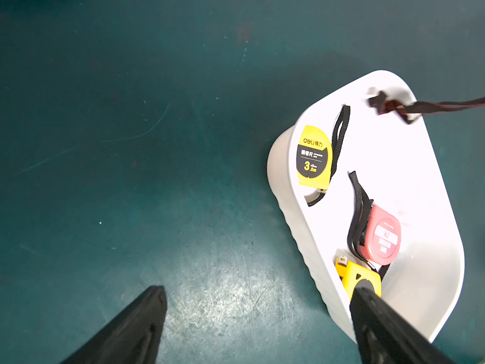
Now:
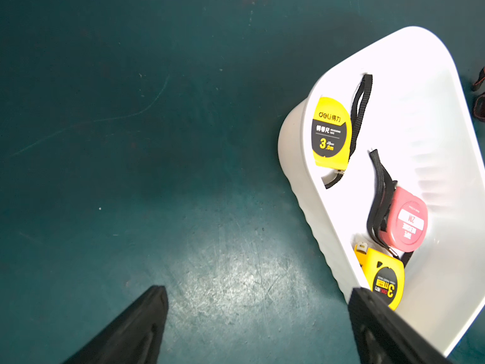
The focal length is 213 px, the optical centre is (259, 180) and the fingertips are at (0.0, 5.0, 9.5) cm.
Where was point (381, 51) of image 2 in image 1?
[357, 89]
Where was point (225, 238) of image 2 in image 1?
[217, 252]
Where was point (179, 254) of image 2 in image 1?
[173, 266]
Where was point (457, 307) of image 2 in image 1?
[427, 316]
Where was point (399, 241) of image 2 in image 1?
[376, 255]
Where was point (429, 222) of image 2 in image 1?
[402, 238]
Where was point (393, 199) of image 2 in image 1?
[370, 216]
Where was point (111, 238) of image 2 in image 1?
[109, 251]
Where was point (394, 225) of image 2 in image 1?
[371, 240]
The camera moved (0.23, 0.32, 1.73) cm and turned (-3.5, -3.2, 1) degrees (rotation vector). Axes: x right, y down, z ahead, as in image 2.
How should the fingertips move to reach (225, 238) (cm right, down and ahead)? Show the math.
In image 1: (217, 252)
Lens distortion: small
With the camera's turn undone = (217, 252) rotated by (3.5, 3.2, -1) degrees = (231, 238)
Shift in x = 231 - 225 = 6 px, too small to triangulate
Depth ≈ 17.7 cm
Right of the camera ≈ -2.8 cm
Down from the camera ≈ 4.5 cm
From the fingertips = (right, down, depth) - fingertips = (-2.8, 4.5, 17.7) - (0.0, 5.0, 9.5) = (-2.8, -0.5, 8.2) cm
Between the fingers? no
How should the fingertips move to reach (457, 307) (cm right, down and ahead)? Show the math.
In image 1: (427, 316)
Lens distortion: small
With the camera's turn undone = (427, 316) rotated by (3.5, 3.2, -1) degrees = (443, 301)
Shift in x = 443 - 457 = -14 px
Pixels from centre = 443 - 259 = 184 px
Depth = (focal length × move right - pixels from centre × move ahead) / shift = (213 × 0.23 - 184 × 1.73) / (-14) = (48.99 - 318.32) / (-14) = -269.33 / (-14) = 19.2 cm
Right of the camera ≈ 17.9 cm
Down from the camera ≈ 10.8 cm
From the fingertips = (right, down, depth) - fingertips = (17.9, 10.8, 19.2) - (0.0, 5.0, 9.5) = (17.9, 5.8, 9.7) cm
Between the fingers? no
